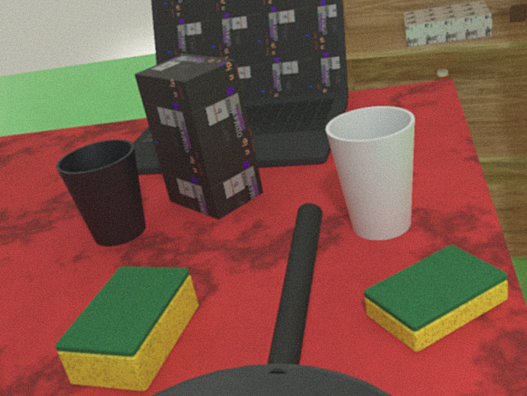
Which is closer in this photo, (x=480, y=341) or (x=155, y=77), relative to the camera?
(x=480, y=341)

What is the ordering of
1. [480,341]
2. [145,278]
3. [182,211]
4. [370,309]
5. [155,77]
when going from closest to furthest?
[480,341] → [370,309] → [145,278] → [155,77] → [182,211]

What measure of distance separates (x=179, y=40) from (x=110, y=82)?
3679 millimetres

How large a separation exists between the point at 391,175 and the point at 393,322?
0.149m

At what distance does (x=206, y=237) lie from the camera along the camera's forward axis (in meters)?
0.703

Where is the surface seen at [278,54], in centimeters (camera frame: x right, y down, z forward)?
(2.3, -21.2, 99.1)

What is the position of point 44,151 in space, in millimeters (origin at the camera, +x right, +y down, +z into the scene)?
(-341, -72, 1037)

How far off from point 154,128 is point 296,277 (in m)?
0.314

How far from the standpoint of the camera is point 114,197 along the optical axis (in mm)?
692

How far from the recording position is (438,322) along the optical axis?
49.1cm

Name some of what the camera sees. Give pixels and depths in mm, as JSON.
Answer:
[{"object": "cup", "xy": [375, 168], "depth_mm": 592}, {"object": "box", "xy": [201, 133], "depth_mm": 688}]

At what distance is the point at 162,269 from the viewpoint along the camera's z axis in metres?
0.583

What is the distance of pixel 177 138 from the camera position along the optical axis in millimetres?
717

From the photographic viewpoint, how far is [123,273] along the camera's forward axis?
0.589 m

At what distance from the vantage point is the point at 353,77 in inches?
84.08

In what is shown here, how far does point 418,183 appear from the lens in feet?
2.367

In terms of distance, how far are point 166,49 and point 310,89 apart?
24.0 centimetres

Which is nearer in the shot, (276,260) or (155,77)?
(276,260)
